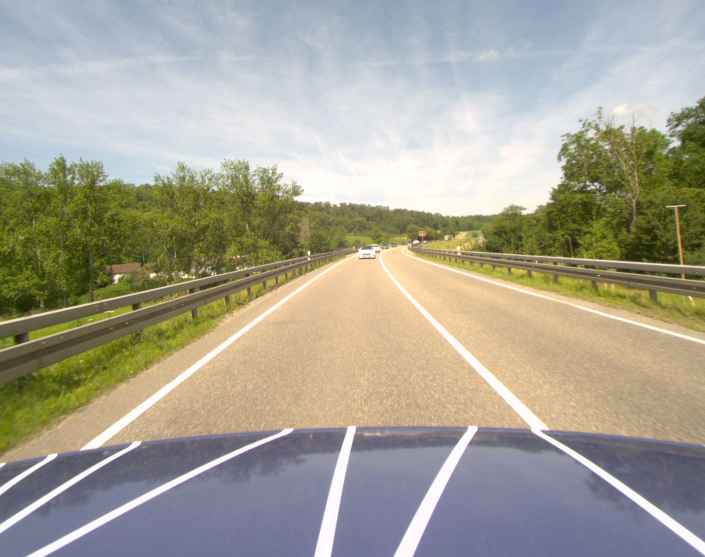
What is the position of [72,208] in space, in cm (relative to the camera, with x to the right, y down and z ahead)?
(-4298, -1080, 5404)

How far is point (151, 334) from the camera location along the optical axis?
226 inches

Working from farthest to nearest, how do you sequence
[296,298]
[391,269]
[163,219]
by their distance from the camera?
[163,219] > [391,269] > [296,298]

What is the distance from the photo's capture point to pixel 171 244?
57.7m

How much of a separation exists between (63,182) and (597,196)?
7429cm

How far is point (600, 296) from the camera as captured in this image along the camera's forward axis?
31.9 feet

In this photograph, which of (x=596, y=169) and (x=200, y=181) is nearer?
(x=596, y=169)

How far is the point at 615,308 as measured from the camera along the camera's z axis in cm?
835

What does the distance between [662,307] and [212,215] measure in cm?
5561

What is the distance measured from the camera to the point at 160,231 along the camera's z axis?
52971 millimetres

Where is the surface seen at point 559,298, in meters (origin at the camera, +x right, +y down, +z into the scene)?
(5.80, 0.54, 10.14)

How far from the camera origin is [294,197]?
62.1m

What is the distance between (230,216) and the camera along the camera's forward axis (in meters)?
58.4

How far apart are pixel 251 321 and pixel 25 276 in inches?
2487

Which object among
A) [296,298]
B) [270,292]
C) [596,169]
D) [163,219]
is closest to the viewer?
[296,298]

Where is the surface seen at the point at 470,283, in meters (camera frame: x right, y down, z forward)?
(4.60, 0.18, 14.13)

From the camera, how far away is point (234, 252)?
54.7 metres

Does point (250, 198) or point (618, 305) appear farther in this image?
point (250, 198)

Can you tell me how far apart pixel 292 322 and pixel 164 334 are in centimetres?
252

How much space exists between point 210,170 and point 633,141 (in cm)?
6189

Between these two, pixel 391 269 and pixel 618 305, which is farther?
pixel 391 269

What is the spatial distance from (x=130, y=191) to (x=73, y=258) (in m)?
15.2

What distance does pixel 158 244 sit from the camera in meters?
58.7
